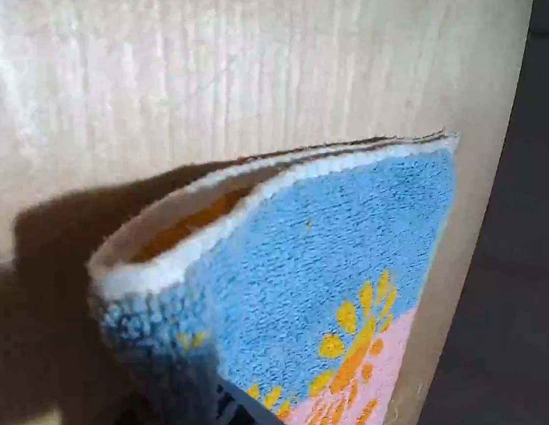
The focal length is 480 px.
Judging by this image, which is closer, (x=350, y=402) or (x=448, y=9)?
(x=448, y=9)

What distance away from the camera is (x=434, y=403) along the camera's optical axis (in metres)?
1.070

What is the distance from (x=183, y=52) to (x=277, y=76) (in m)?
0.040

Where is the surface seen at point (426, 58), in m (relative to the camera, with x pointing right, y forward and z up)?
(0.074, 0.240, 0.074)

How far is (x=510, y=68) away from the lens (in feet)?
1.248

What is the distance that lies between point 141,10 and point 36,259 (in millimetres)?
60

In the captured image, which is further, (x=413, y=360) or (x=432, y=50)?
(x=413, y=360)

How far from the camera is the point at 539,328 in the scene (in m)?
0.933

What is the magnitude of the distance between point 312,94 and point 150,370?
4.41 inches

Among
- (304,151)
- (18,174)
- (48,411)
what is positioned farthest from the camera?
(304,151)

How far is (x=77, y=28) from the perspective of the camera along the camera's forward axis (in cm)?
9.1

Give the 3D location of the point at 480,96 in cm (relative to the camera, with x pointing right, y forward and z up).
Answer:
(13.9, 33.4, 7.8)

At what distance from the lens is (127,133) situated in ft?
0.356

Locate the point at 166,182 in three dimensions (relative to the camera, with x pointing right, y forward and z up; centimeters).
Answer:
(-2.7, 12.3, 0.8)

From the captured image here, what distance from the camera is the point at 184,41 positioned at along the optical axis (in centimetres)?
11.6

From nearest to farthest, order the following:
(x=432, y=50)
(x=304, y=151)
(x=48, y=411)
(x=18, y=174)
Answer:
(x=18, y=174)
(x=48, y=411)
(x=304, y=151)
(x=432, y=50)

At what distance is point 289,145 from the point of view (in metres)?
0.165

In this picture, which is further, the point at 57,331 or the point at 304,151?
the point at 304,151

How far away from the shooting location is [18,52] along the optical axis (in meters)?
0.083

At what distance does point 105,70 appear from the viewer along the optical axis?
0.326 ft

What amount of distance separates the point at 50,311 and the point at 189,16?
0.256ft

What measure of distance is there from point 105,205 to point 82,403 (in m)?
0.056

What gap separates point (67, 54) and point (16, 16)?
0.041 ft
